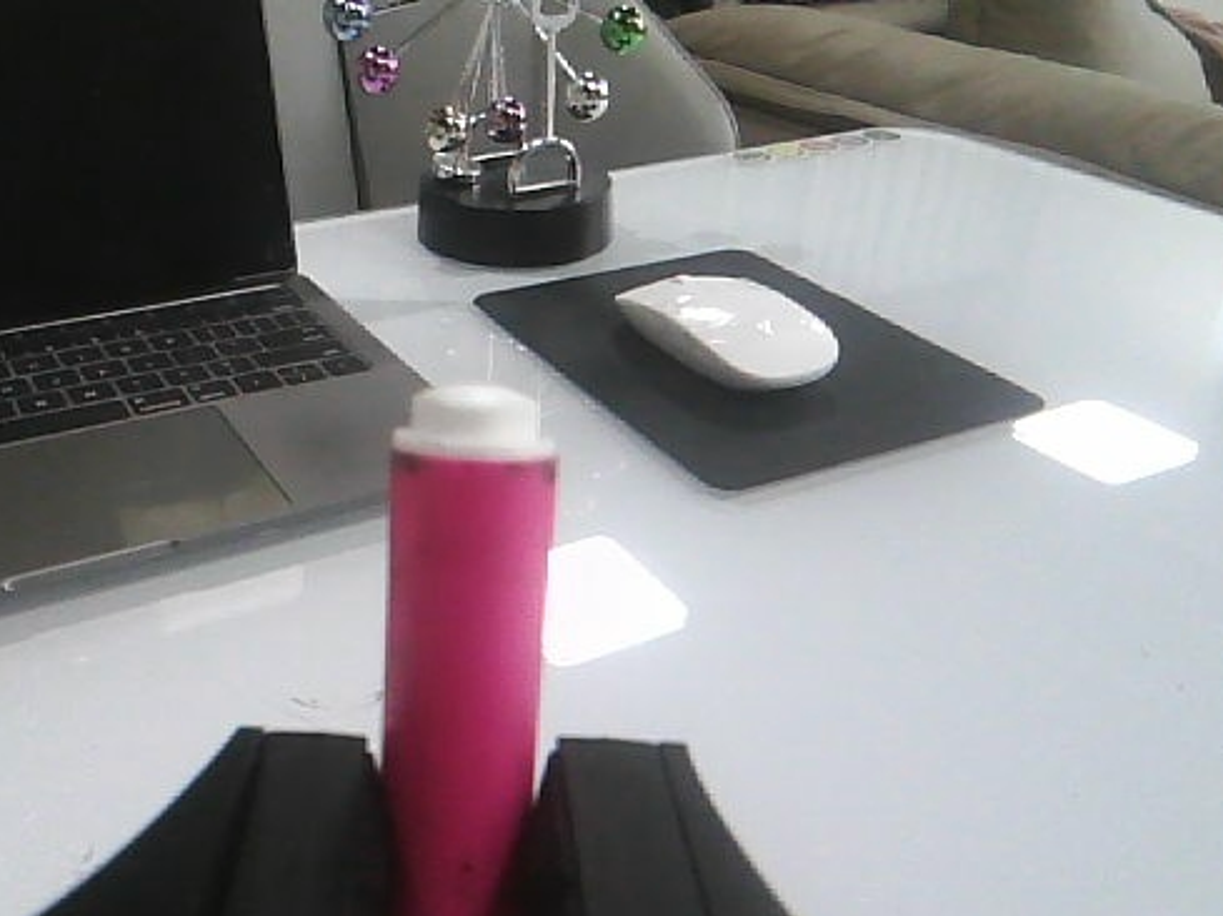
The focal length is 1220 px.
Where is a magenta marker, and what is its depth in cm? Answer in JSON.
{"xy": [473, 464], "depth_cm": 9.9}
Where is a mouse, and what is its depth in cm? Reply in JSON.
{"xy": [746, 336], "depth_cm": 50.8}
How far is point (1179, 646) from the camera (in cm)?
37.2
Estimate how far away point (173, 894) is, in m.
0.09
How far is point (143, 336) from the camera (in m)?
0.53
